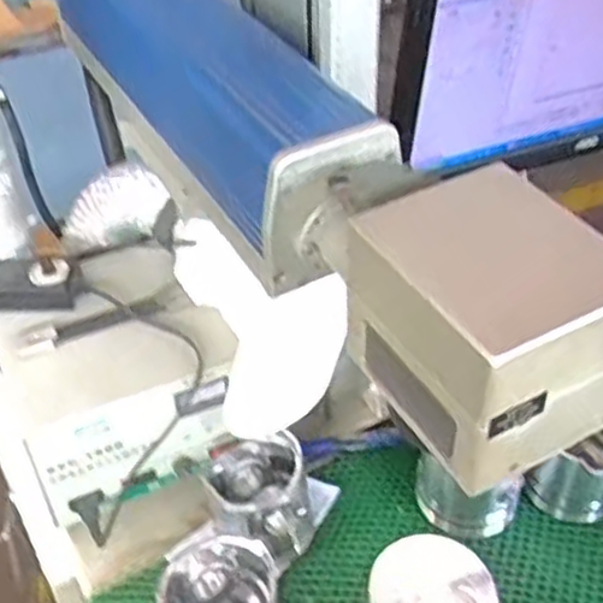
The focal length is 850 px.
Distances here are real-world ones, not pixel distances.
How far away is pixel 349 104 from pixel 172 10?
0.606ft

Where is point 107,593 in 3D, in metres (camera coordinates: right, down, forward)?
(-0.171, 0.257, 0.752)

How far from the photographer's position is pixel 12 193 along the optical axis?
0.86 metres

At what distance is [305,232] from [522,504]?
1.357 feet

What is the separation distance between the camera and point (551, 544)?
0.76m

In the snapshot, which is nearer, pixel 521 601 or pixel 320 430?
pixel 521 601

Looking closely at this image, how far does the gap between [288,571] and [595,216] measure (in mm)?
2227

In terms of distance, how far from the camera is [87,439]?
29.44 inches

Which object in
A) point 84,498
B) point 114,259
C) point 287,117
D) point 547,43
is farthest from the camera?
point 114,259

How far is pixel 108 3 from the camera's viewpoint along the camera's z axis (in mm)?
683

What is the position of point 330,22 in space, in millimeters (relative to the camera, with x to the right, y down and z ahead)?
(20, -198, 597)

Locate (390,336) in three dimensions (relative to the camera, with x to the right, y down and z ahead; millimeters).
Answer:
(44, 17, 421)

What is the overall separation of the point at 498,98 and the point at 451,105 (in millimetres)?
46

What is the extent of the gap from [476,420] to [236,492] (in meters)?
0.44

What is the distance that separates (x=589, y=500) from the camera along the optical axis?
30.56 inches

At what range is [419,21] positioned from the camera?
641 millimetres

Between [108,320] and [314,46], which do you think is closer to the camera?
[314,46]

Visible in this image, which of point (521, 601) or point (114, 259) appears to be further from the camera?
point (114, 259)

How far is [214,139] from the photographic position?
537mm

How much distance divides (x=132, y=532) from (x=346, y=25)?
1.666 feet

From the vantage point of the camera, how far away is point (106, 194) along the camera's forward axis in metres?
0.88

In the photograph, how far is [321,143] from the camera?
480 mm

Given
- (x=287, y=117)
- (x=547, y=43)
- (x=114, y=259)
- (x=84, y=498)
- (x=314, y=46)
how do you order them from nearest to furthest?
(x=287, y=117), (x=314, y=46), (x=547, y=43), (x=84, y=498), (x=114, y=259)
